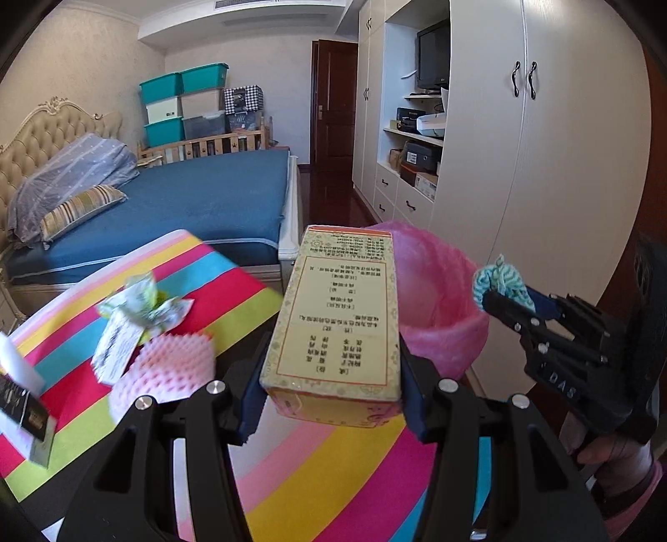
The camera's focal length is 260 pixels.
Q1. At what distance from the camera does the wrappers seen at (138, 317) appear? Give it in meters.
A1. Approx. 0.194 meters.

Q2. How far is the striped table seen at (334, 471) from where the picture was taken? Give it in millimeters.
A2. Approx. 145 millimeters.

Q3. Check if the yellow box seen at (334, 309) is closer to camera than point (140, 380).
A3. Yes.

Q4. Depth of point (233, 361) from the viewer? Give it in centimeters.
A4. Approx. 22.0 centimeters.

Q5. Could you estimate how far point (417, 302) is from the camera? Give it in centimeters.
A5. Approx. 40.8 centimeters.

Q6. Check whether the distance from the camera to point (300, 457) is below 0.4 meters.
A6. Yes.

